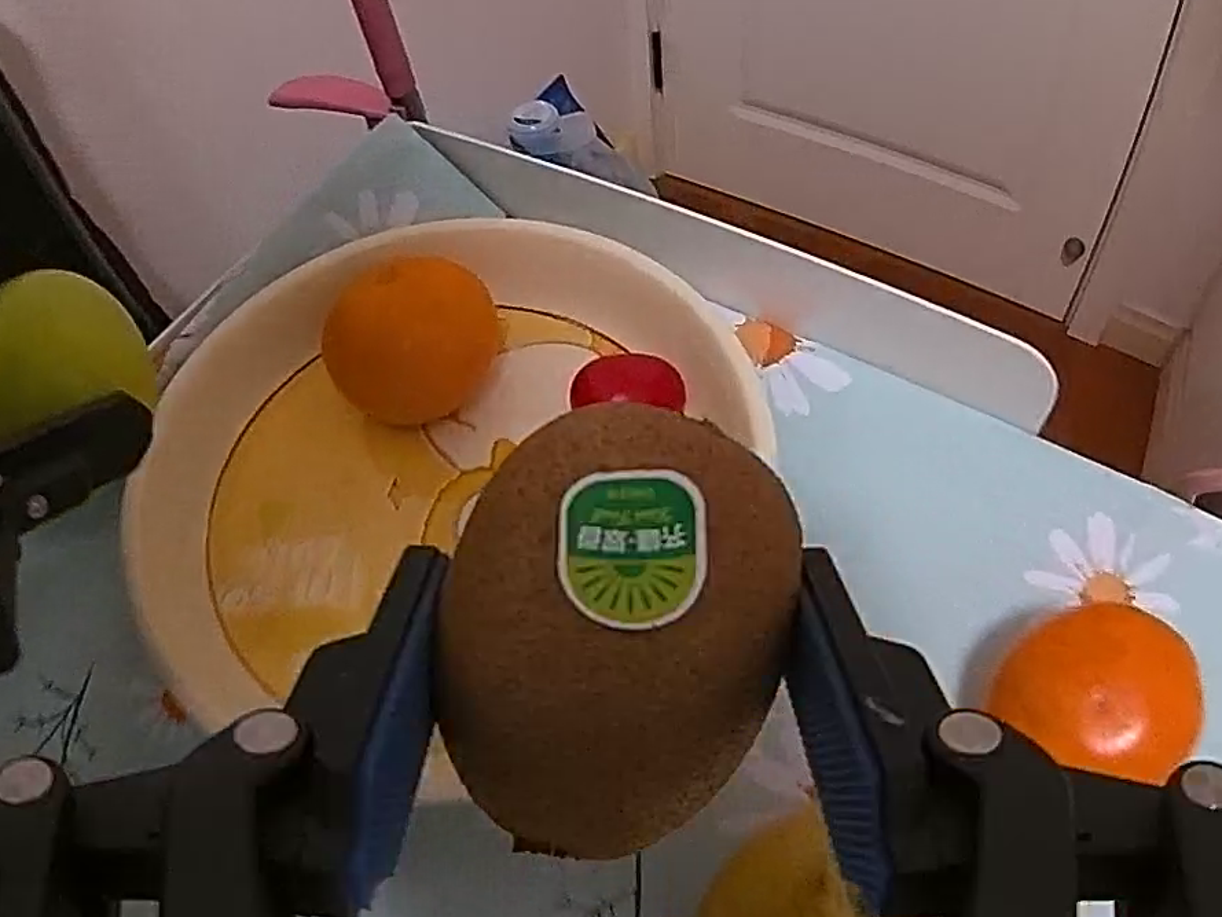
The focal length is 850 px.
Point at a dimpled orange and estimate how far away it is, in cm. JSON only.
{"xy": [413, 336], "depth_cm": 25.2}
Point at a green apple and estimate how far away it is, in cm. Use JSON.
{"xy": [54, 343], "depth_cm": 15.8}
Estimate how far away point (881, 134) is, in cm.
120.0
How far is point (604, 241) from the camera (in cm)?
28.7
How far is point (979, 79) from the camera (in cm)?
103.7
